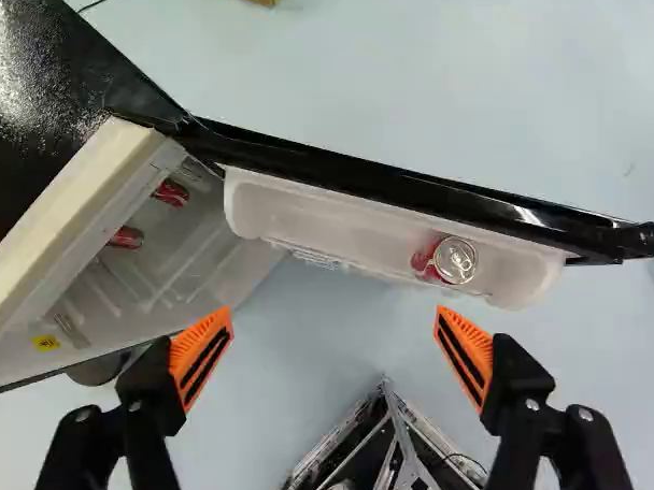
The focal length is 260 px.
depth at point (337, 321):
99.3 cm.
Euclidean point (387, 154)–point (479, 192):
86.7 cm.
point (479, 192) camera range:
24.3 cm.
